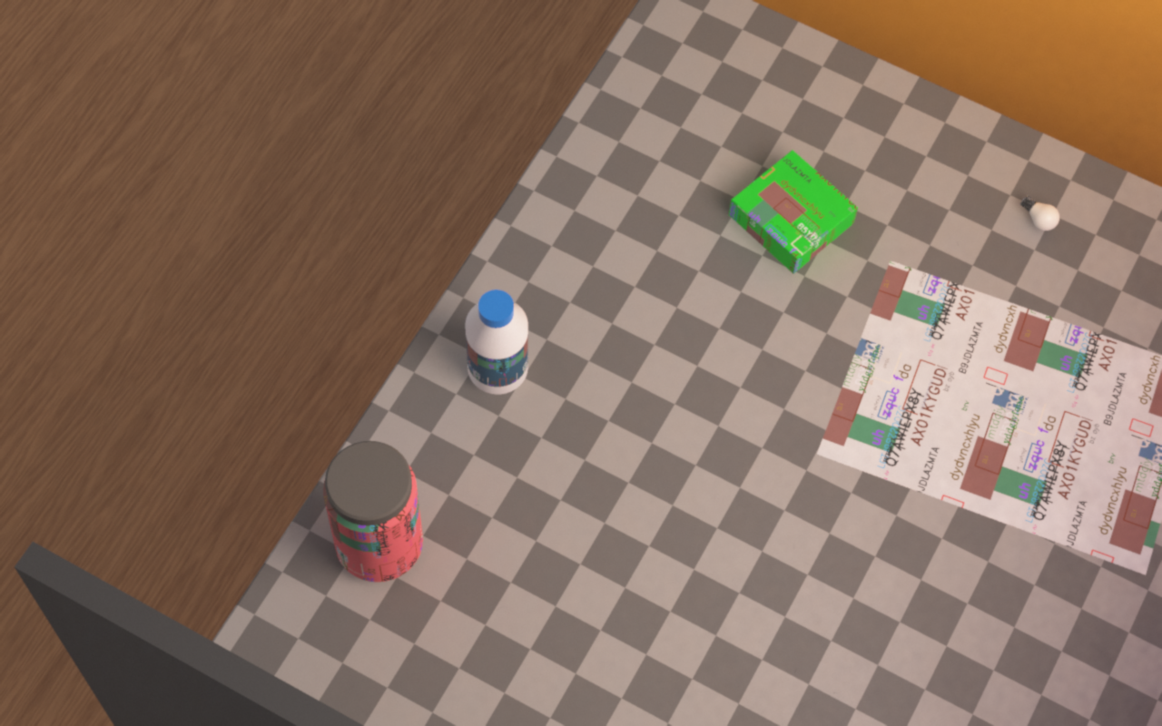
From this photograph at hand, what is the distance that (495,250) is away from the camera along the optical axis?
1.877 metres

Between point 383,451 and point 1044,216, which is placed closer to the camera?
point 383,451

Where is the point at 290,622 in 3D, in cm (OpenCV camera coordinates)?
(-24.3, 21.7, 171.3)

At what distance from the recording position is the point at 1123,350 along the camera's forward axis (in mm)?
1846

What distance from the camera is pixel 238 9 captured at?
3057 millimetres

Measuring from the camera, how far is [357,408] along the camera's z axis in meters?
2.769

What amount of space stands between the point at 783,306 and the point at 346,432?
3.397 feet

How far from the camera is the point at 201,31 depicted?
3.038 m

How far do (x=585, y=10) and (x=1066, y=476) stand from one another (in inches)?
58.54

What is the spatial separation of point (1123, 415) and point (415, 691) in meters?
0.669

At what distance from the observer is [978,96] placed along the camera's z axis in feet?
7.088

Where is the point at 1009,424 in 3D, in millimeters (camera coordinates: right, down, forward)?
(378, 54, 1810)

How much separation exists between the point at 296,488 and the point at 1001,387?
1174 millimetres

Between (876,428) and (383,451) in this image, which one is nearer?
(383,451)

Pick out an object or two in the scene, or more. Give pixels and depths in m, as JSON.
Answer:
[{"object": "bulb", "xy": [1041, 213], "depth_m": 1.882}, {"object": "bottle", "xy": [497, 343], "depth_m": 1.734}]

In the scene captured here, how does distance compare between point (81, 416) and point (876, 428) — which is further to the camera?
point (81, 416)

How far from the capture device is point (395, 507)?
1613 millimetres

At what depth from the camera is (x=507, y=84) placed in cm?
300.8
